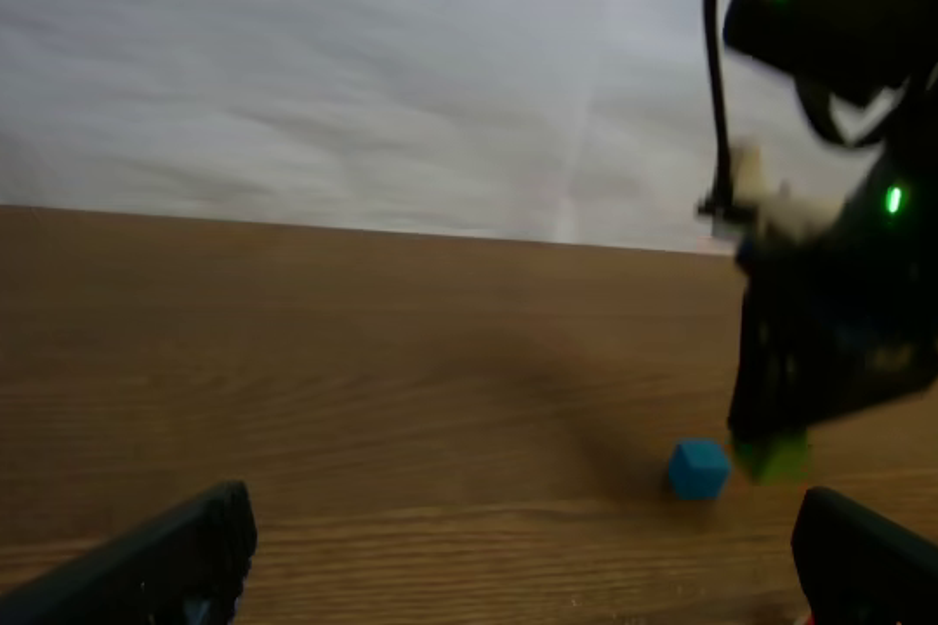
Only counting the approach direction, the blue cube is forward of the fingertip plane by 20.6 centimetres.
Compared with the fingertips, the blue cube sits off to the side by 10.1 centimetres right.
